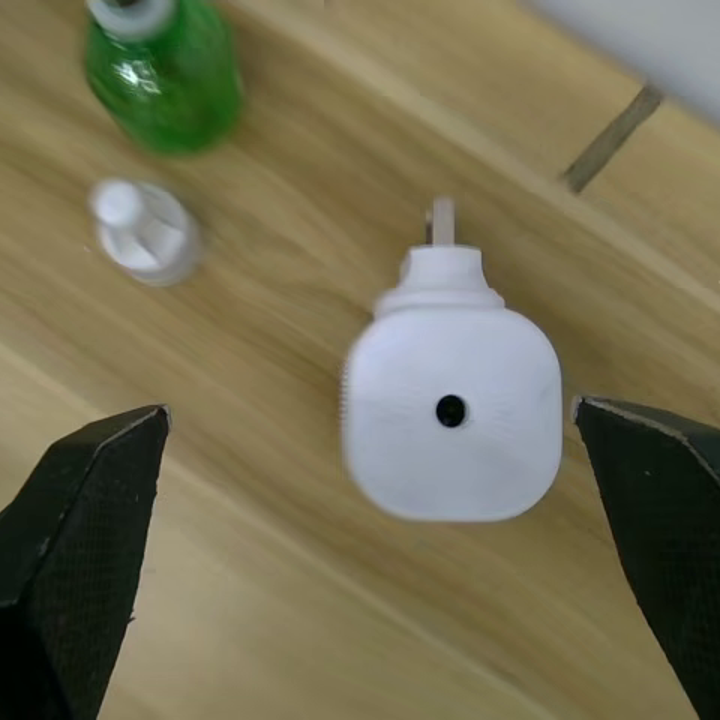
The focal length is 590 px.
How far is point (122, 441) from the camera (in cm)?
8.1
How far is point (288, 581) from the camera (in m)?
0.187
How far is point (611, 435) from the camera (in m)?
0.091
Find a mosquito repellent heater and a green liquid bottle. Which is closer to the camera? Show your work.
Mosquito repellent heater: at (452, 378), depth ≈ 12.9 cm
Green liquid bottle: at (159, 60), depth ≈ 15.7 cm
Depths: 12.9 < 15.7
Answer: mosquito repellent heater
